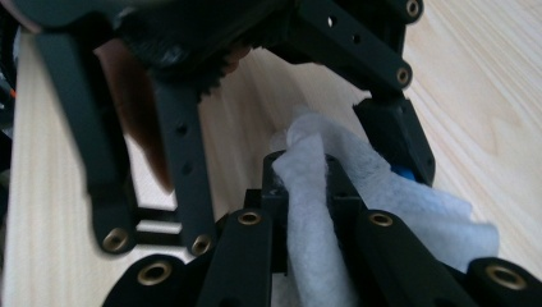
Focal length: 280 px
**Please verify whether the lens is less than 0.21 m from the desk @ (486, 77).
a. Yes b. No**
a. Yes

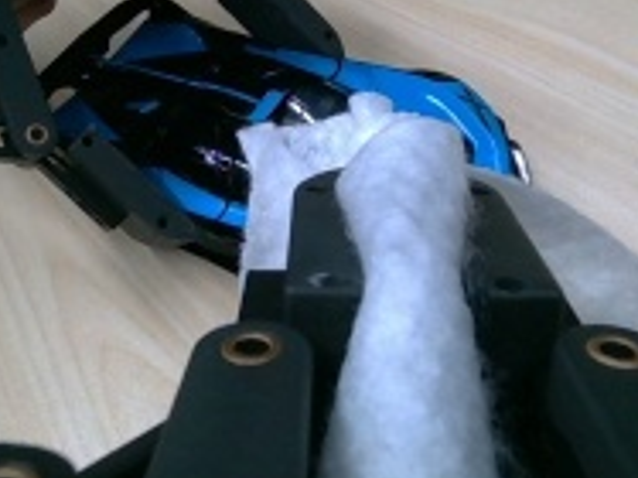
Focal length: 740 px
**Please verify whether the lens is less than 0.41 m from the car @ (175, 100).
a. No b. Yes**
b. Yes

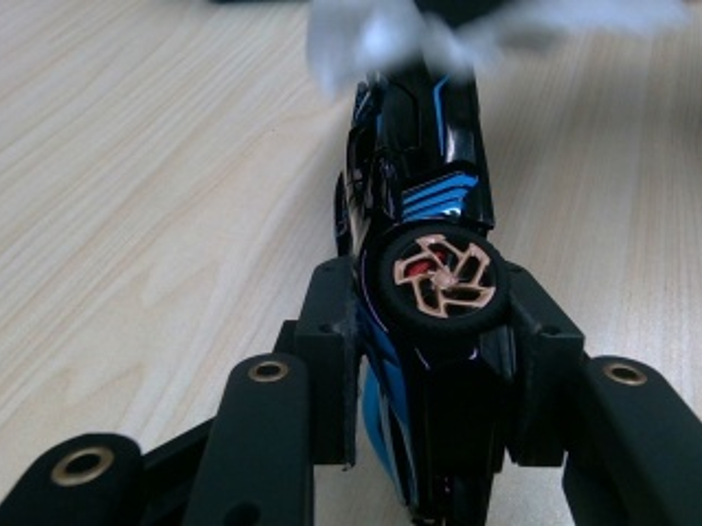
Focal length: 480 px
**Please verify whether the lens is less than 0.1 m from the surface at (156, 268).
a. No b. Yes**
a. No

